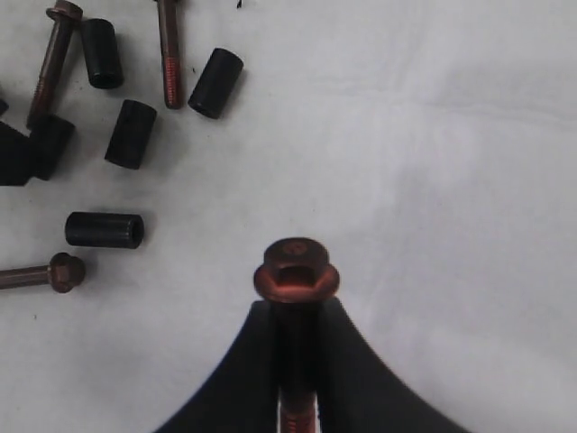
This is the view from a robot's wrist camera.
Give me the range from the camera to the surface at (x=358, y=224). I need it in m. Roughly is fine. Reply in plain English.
Measured from the camera, the surface at (x=358, y=224) is 0.23 m away.
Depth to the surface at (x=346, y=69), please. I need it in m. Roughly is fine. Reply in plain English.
Along the camera's viewing axis, the surface at (x=346, y=69) is 0.24 m out.
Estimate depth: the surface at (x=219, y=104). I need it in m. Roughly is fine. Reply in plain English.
The camera sees the surface at (x=219, y=104) at a depth of 0.23 m.
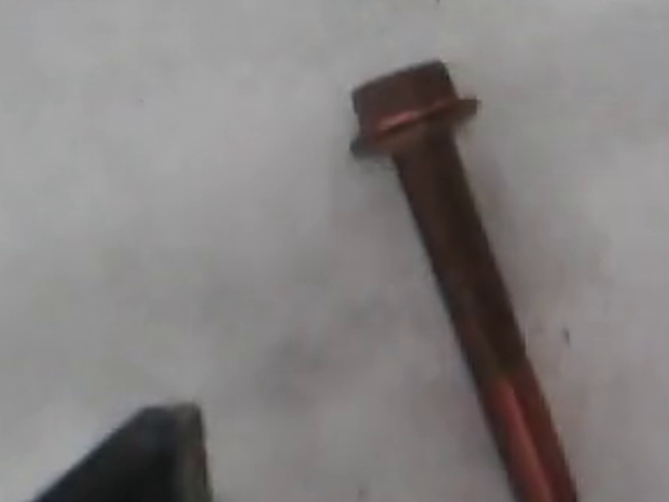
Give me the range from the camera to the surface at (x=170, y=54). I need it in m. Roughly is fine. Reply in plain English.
Measured from the camera, the surface at (x=170, y=54) is 0.17 m away.
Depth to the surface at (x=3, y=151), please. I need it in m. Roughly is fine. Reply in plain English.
Along the camera's viewing axis, the surface at (x=3, y=151) is 0.16 m out.
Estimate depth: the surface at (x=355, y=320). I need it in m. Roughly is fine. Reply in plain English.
The camera sees the surface at (x=355, y=320) at a depth of 0.17 m.
